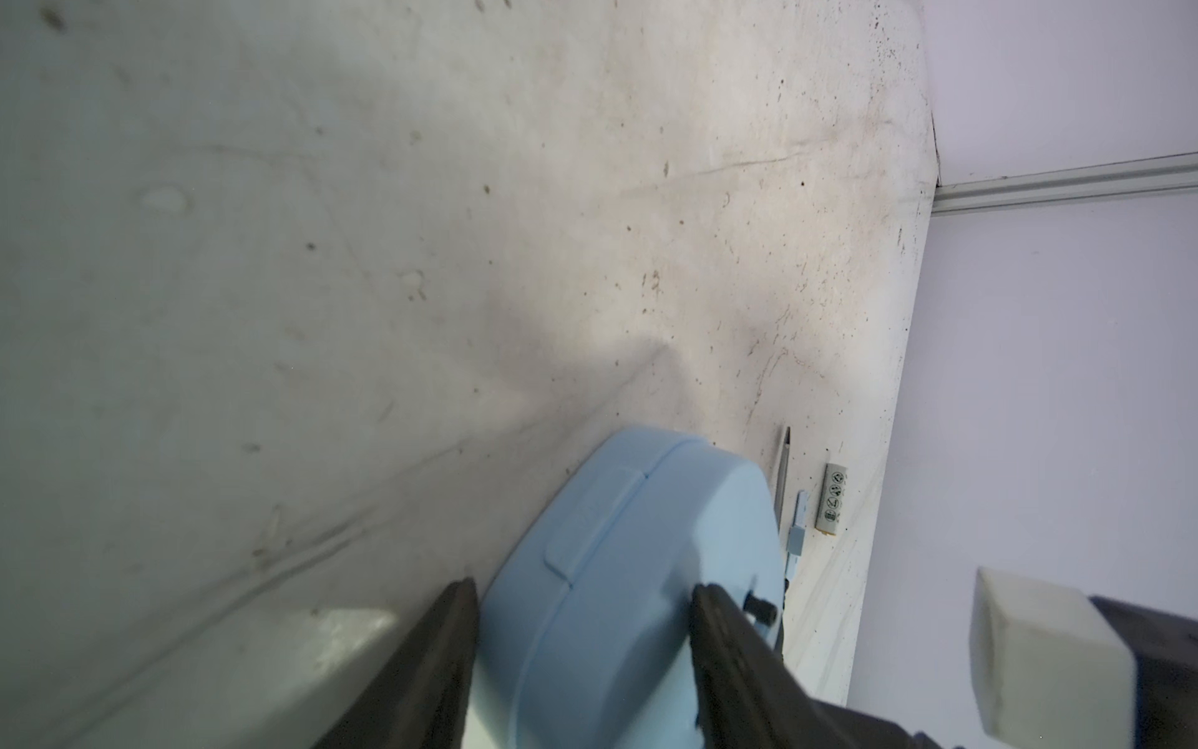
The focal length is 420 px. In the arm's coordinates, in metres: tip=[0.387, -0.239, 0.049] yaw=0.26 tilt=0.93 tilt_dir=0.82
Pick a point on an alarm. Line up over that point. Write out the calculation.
Alarm: at (616, 551)
Spot straight below the gripper: (589, 608)
Error right in the picture ≈ 0.003 m
Error up in the picture ≈ 0.013 m
Picture right, in the arm's axes = (cos(yaw), sin(yaw)) = (cos(0.26), sin(0.26)) = (0.966, 0.257)
Picture up, in the arm's axes = (-sin(yaw), cos(yaw)) = (-0.257, 0.966)
Move = error right * picture right + error up * picture up = 0.003 * (0.966, 0.257) + 0.013 * (-0.257, 0.966) = (0.000, 0.013) m
Goal = tip + move = (0.387, -0.239) + (0.000, 0.013) = (0.387, -0.226) m
Distance to move = sqrt(0.000^2 + 0.013^2) = 0.013 m
Lined up to begin with (within 0.02 m)? 0.013 < 0.02, so yes
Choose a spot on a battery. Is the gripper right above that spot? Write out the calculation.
Battery: at (832, 500)
Spot straight below the gripper: (589, 608)
Error right in the picture ≈ 0.285 m
Error up in the picture ≈ -0.048 m (as if seen from straight overhead; perspective puts the point's pixel above the landing spot)
Picture right, in the arm's axes = (cos(yaw), sin(yaw)) = (cos(0.26), sin(0.26)) = (0.966, 0.257)
Picture up, in the arm's axes = (-sin(yaw), cos(yaw)) = (-0.257, 0.966)
Move = error right * picture right + error up * picture up = 0.285 * (0.966, 0.257) + (-0.048) * (-0.257, 0.966) = (0.288, 0.027) m
Goal = tip + move = (0.387, -0.239) + (0.288, 0.027) = (0.675, -0.212) m
Distance to move = sqrt(0.288^2 + 0.027^2) = 0.289 m
Lined up (within 0.02 m)? 0.289 >= 0.02, so no
